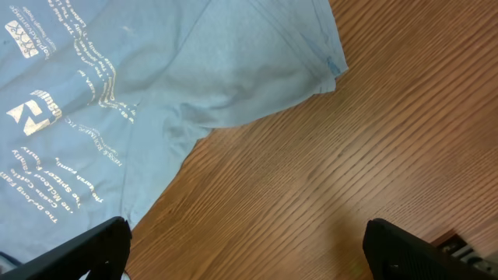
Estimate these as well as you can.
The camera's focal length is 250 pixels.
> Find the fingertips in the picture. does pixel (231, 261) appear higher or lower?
Pixel (231, 261) is lower in the picture.
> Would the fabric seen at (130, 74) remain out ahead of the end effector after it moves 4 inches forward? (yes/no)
Yes.
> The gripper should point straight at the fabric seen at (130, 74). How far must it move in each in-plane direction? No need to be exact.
Left: 5 inches, up: 1 inch.
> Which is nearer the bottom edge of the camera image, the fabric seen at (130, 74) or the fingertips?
The fingertips are closer to the bottom edge than the fabric seen at (130, 74).
